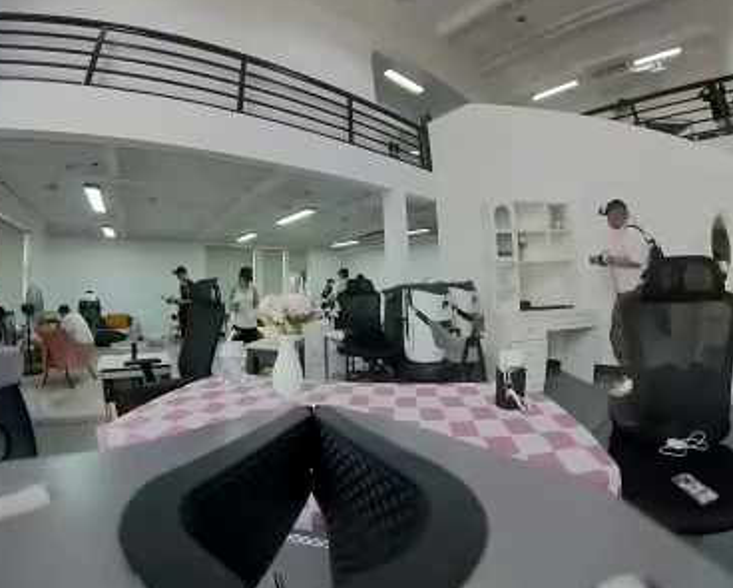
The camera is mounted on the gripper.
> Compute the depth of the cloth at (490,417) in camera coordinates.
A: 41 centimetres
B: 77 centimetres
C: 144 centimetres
B
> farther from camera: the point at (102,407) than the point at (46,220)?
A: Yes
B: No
B
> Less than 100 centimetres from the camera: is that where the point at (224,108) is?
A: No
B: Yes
A
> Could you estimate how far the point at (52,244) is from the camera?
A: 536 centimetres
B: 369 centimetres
B
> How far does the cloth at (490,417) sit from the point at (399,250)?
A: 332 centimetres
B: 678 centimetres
A
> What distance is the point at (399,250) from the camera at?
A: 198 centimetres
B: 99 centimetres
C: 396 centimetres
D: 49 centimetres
C
